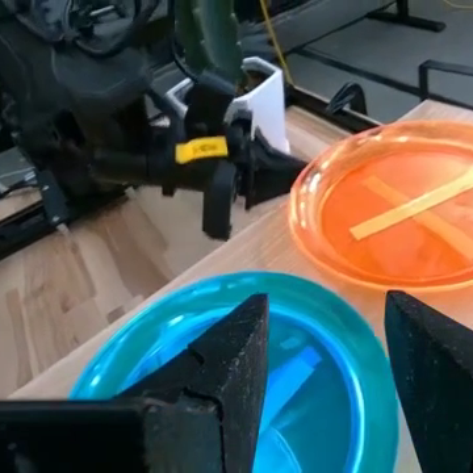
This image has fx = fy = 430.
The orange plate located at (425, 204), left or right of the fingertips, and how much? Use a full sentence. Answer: The lateral offset of the orange plate located at (425, 204) from the gripper fingertips is 7 cm to the right.
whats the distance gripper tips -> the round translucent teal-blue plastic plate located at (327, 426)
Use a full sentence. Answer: The straight-line distance between the gripper tips and the round translucent teal-blue plastic plate located at (327, 426) is 8 cm.
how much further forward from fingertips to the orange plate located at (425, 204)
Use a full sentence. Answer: In the gripper's forward direction, the gap from the tips to the orange plate located at (425, 204) measures 16 cm.
